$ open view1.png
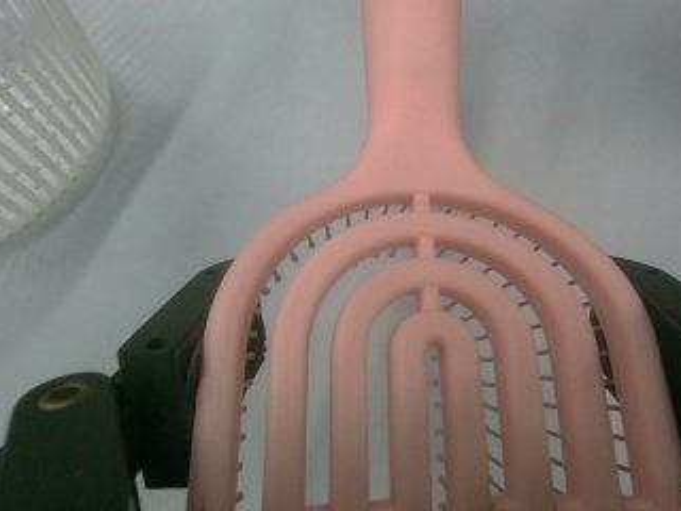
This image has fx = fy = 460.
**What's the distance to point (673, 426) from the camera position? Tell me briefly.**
Somewhere near 6.5 centimeters.

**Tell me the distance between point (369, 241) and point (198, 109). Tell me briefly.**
Roughly 18.2 centimeters.

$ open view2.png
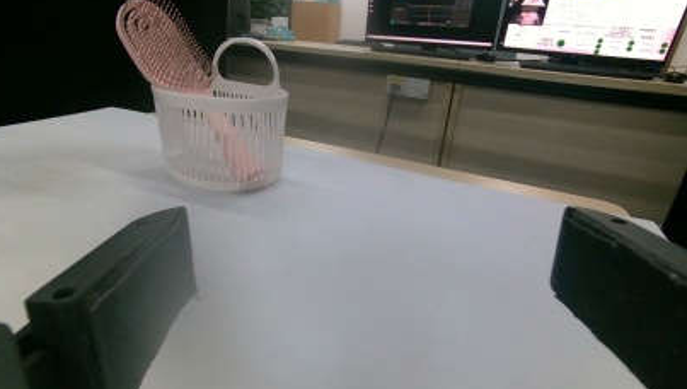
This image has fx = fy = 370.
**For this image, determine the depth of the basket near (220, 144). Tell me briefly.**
Looks like 33.7 centimeters.

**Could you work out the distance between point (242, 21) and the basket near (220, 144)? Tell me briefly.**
My estimate is 201.5 centimeters.

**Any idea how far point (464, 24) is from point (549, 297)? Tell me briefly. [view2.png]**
Estimated: 168.4 centimeters.

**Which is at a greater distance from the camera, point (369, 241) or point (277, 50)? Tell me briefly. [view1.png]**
Farther: point (277, 50)

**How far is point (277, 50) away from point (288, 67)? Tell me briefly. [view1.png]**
Just about 1.3 centimeters.

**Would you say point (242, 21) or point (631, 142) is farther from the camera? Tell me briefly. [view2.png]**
Point (242, 21) is the farther one.

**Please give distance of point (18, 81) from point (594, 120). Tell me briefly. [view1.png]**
Approximately 25.2 centimeters.

